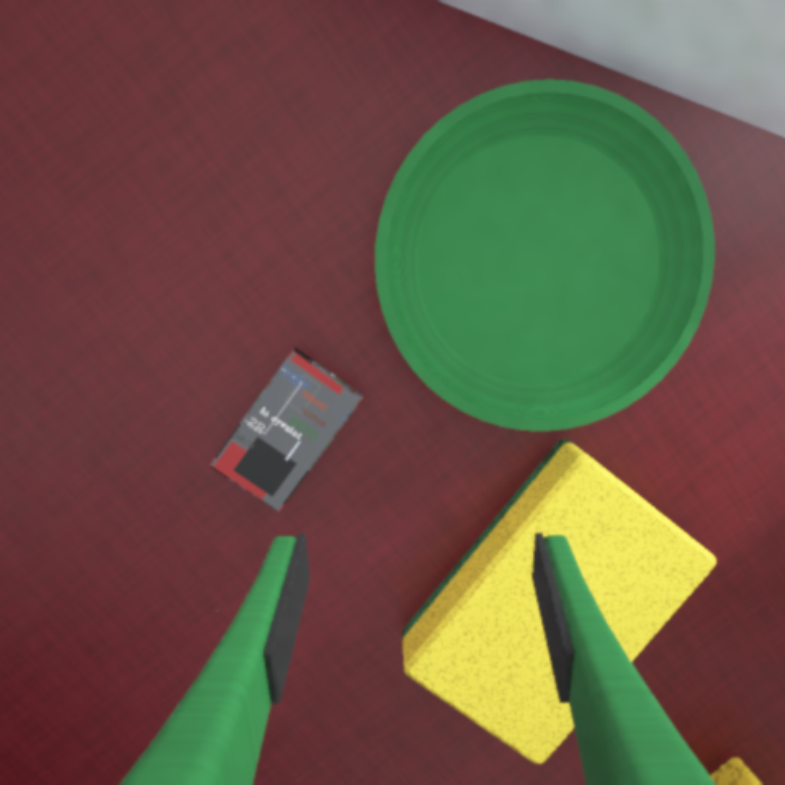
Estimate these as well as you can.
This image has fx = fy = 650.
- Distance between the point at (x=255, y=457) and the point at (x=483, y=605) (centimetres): 10.6
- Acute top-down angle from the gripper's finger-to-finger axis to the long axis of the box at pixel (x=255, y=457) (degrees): 53
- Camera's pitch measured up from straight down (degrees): 9
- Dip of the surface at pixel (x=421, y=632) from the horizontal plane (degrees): 90
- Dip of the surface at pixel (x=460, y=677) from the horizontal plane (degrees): 0
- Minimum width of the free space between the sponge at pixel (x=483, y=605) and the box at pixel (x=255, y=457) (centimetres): 7.4
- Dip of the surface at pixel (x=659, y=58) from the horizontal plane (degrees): 90
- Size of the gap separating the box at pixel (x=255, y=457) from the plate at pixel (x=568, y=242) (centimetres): 2.4
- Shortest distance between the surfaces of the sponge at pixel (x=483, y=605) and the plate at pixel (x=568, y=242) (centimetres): 0.8
